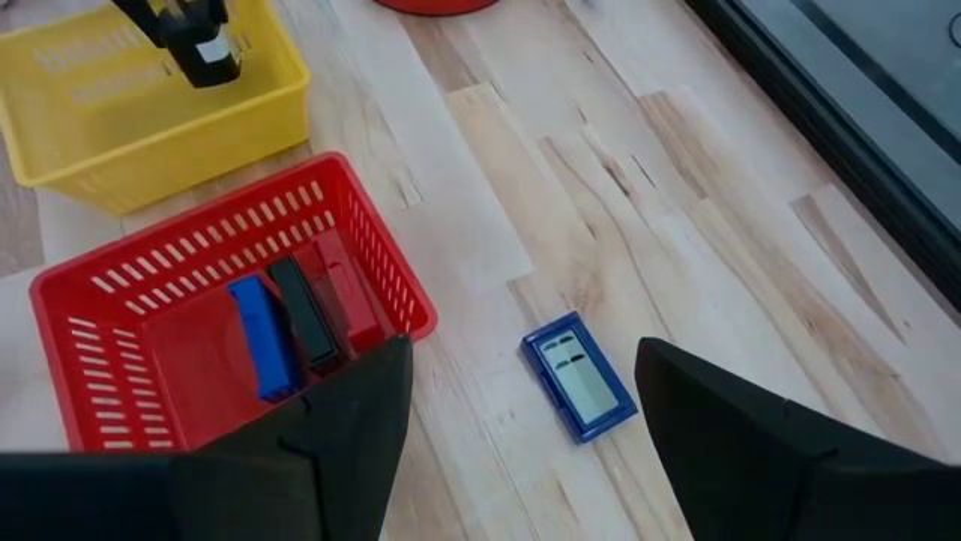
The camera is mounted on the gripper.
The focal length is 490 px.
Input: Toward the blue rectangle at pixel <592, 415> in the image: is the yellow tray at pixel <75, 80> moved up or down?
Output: Down.
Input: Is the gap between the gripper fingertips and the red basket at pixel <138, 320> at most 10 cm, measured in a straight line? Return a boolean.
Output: False
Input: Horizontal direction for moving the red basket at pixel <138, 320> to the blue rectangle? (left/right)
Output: Right.
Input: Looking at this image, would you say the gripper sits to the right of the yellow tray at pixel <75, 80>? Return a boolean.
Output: True
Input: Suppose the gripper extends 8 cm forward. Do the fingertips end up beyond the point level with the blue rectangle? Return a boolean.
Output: False
